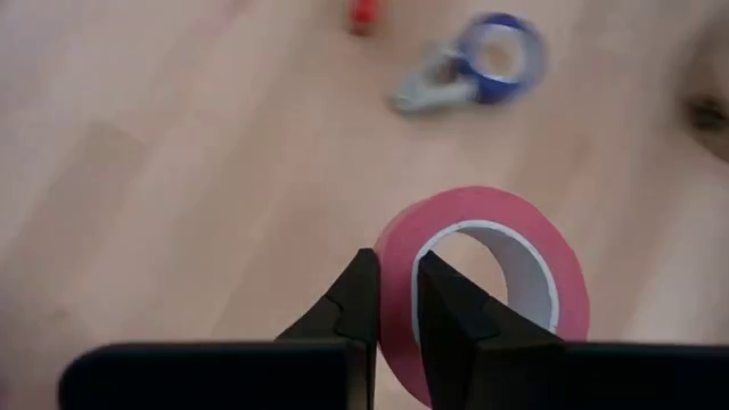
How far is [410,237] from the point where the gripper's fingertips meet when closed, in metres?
0.010

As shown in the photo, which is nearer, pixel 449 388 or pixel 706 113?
pixel 449 388

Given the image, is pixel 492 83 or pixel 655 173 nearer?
pixel 492 83

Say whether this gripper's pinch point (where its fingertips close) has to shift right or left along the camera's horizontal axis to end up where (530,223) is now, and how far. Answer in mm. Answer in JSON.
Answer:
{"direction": "right", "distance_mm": 41}

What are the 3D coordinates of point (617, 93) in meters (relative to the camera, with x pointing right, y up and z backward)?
(0.208, 0.090, -0.299)

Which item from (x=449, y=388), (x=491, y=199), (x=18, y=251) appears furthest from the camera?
(x=18, y=251)

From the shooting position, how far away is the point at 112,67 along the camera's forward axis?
0.258 meters

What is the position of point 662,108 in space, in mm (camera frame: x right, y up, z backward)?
(247, 78, -302)

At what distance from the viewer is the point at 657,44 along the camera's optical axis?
307 millimetres

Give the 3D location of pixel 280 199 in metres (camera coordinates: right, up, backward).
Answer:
(-0.058, 0.003, -0.263)

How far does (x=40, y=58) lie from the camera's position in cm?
25.4

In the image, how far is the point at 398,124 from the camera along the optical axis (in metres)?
0.277

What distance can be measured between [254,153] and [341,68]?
9.0cm

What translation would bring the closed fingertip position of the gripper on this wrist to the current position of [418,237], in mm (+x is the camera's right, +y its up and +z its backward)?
(5, 9, 3)

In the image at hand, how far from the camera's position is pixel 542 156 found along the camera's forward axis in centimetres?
28.7

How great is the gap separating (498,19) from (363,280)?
0.856 feet

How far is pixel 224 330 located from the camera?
25.1cm

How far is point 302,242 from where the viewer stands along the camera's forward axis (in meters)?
0.262

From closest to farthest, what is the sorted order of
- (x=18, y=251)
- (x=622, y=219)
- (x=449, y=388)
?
(x=449, y=388)
(x=18, y=251)
(x=622, y=219)

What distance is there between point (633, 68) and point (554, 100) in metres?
0.078

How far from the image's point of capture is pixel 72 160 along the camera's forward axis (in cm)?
25.0

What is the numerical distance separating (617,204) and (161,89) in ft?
1.166

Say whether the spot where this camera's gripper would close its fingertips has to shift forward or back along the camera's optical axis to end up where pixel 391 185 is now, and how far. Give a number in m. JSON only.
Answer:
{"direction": "forward", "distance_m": 0.163}

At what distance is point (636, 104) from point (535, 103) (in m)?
0.088

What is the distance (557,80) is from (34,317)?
411 millimetres

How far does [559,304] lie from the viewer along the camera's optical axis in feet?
0.358

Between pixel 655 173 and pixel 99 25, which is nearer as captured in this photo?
pixel 99 25
